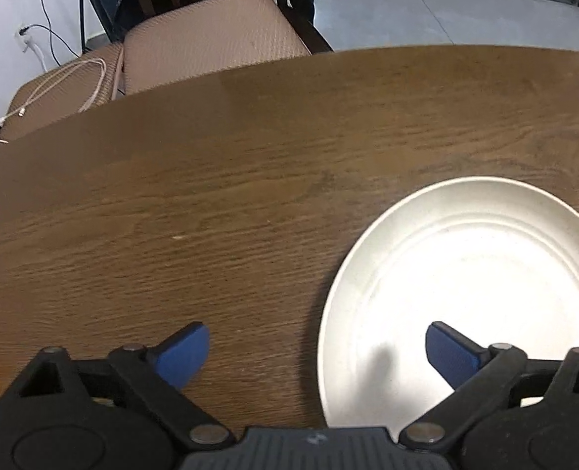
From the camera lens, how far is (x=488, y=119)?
0.24 m

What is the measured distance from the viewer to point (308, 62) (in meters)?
0.27

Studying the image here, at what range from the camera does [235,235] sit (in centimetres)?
22.1

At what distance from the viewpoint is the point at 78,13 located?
1.02m

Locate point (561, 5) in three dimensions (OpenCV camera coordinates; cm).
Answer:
(155.1, -136.5, 139.7)

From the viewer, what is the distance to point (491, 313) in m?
0.18

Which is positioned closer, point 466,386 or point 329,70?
point 466,386

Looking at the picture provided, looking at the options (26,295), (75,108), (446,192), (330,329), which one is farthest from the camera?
(75,108)

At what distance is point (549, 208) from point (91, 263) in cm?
29.4

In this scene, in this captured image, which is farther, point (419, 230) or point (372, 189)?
point (372, 189)

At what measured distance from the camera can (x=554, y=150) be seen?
0.736ft

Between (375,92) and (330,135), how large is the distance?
5.4cm

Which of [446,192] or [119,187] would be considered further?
[119,187]

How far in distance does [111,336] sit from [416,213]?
193 millimetres

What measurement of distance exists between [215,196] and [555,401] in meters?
0.21

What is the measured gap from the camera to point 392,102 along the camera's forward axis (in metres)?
0.25

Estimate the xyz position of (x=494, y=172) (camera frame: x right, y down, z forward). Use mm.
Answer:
(139, -43, 222)

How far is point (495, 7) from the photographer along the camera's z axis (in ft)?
4.51

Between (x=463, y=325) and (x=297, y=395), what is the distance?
0.318 feet

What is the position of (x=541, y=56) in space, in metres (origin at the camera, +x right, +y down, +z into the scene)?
(0.239, -0.176, 0.265)

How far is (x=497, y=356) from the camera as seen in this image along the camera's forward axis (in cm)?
8.4

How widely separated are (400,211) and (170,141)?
169mm

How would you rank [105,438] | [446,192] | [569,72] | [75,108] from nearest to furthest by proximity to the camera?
1. [105,438]
2. [446,192]
3. [569,72]
4. [75,108]
